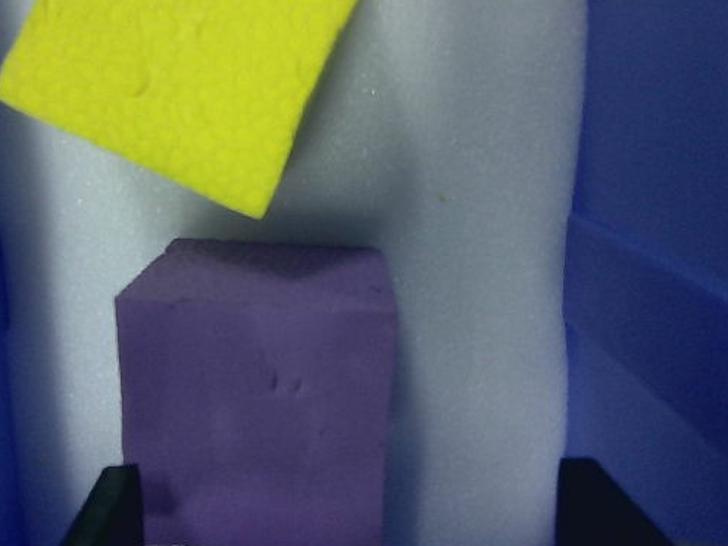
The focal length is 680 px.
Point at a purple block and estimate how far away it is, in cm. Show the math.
Location: (259, 346)
Opposite edges: (122, 392), (388, 406)
Apparent size = √((388 - 122)² + (406 - 392)²) = 266 px
Actual size ≈ 5.8 cm
Depth = focal length × actual size / apparent size = 680 × 5.8 / 266 = 14.8 cm
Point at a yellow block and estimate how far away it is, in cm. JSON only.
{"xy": [193, 5], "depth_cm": 13.9}
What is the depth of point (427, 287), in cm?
20.2
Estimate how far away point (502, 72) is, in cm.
18.9
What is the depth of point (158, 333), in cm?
14.6
